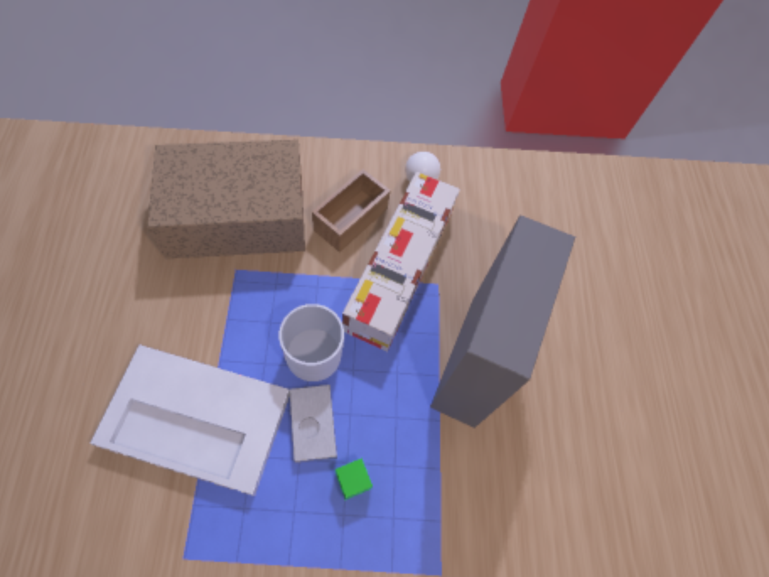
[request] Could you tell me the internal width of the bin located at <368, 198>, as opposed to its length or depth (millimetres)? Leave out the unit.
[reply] 33
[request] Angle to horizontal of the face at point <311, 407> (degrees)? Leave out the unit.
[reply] 0
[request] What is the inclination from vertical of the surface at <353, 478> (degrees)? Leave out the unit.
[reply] 90
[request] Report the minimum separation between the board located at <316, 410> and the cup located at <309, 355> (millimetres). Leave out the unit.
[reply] 7
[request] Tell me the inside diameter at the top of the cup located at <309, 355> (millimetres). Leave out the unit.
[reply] 53
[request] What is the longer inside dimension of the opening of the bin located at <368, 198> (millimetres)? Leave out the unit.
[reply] 70
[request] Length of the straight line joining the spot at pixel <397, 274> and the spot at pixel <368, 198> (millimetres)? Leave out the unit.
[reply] 127
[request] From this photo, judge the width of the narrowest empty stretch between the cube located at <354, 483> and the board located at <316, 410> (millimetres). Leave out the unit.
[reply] 11
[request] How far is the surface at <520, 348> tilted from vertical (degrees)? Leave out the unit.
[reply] 90
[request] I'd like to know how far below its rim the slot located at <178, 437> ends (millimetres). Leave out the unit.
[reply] 11
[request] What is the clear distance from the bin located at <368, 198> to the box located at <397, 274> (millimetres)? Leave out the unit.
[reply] 17
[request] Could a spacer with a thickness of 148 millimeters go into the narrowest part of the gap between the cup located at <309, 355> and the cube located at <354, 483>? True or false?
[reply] False.
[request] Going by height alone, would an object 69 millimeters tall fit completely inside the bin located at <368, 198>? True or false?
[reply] False.
